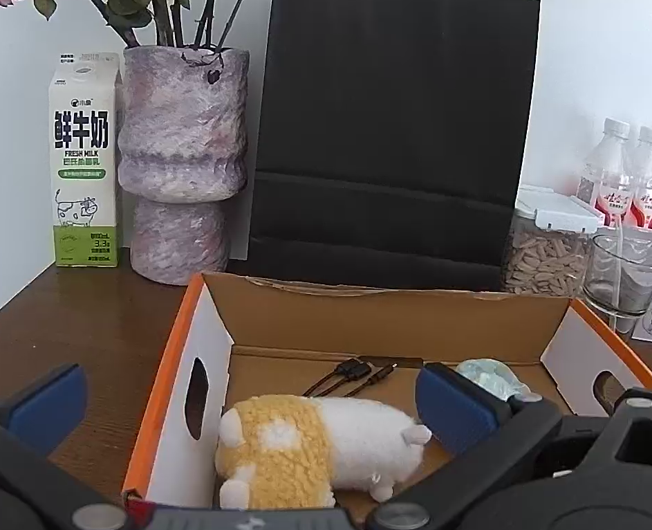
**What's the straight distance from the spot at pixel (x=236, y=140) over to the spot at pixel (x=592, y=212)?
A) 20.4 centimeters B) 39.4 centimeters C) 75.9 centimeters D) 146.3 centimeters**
B) 39.4 centimeters

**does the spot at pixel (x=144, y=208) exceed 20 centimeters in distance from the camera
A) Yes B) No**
A) Yes

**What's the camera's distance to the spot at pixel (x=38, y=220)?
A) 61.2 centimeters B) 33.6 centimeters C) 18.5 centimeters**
A) 61.2 centimeters

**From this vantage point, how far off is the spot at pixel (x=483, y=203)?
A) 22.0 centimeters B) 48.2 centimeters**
B) 48.2 centimeters

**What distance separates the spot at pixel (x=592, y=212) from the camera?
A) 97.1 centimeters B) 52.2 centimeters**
B) 52.2 centimeters

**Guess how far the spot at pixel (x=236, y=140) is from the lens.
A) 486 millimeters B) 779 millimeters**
A) 486 millimeters

